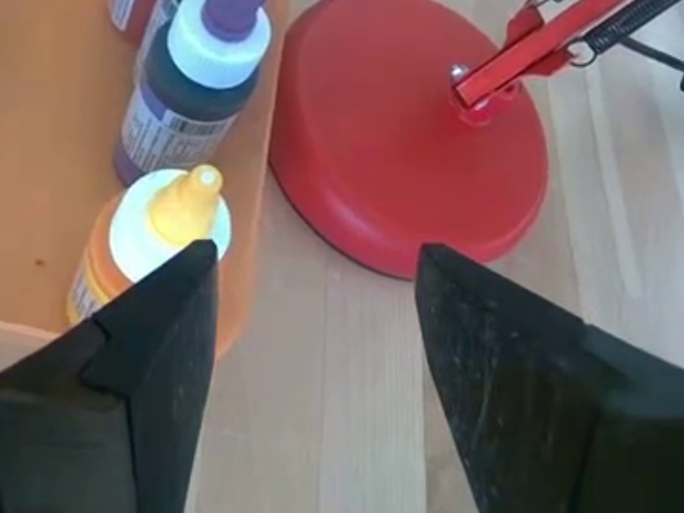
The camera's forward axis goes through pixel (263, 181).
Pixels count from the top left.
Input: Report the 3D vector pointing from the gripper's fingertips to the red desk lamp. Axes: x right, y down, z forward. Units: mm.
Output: (58, -30, 164)
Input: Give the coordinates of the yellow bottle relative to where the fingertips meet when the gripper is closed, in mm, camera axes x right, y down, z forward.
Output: (-35, -4, 33)
